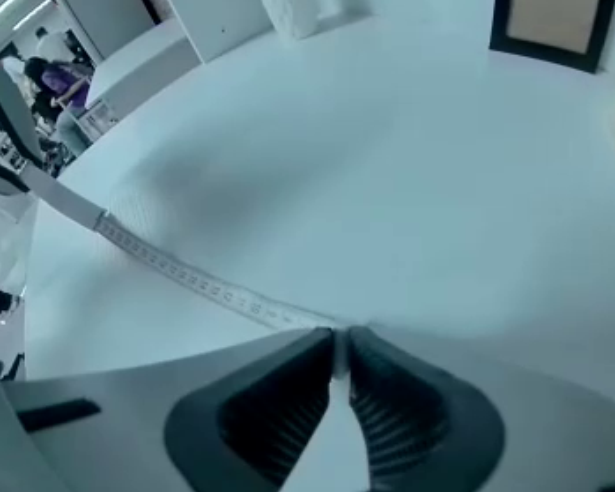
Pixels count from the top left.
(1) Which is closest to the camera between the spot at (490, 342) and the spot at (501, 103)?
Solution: It's the spot at (490, 342).
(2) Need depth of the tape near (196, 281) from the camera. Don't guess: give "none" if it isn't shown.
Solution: It's 163 mm away.
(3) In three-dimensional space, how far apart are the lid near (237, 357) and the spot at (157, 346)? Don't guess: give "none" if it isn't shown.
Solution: none
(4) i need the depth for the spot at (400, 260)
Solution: About 129 mm from the camera.
